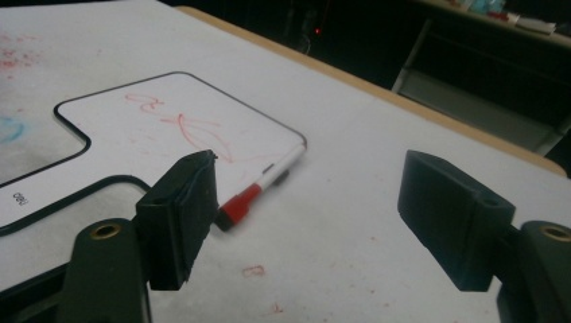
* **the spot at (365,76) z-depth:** 177.6 cm
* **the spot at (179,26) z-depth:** 51.5 cm
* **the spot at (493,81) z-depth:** 138.5 cm
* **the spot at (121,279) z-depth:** 5.1 cm
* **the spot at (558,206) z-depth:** 32.5 cm
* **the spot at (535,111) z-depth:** 134.4 cm
